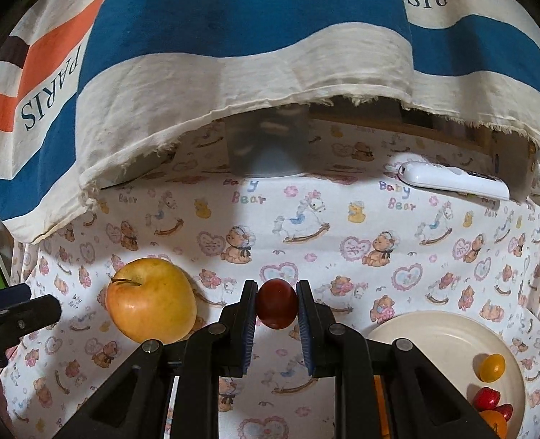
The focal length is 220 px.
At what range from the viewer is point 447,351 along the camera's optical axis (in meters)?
0.133

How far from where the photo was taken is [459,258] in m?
0.176

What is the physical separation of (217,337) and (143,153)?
83 mm

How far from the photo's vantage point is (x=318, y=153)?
261 millimetres

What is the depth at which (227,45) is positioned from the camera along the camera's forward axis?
11.2cm

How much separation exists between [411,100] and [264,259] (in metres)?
0.177

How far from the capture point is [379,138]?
0.266 m

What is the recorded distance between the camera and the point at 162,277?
173mm

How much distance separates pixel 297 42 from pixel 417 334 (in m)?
0.263

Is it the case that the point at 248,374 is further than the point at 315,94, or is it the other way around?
the point at 248,374

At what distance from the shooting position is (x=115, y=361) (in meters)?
0.147

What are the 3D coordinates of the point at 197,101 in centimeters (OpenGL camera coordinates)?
(-3.9, 6.4, -10.3)

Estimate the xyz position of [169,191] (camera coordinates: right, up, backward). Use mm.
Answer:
(-93, 27, -190)

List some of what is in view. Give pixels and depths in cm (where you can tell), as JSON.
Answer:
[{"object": "worktop", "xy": [348, 260], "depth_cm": 19.2}, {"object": "striped fabric", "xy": [241, 59], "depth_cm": 12.2}, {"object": "small dark red fruit", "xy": [277, 303], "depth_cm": 10.3}, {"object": "yellow cherry tomato", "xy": [492, 367]}]

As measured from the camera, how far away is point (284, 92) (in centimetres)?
13.0

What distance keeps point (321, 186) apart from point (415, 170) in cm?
9.0

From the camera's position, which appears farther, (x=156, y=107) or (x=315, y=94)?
(x=315, y=94)

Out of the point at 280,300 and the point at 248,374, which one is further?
the point at 248,374
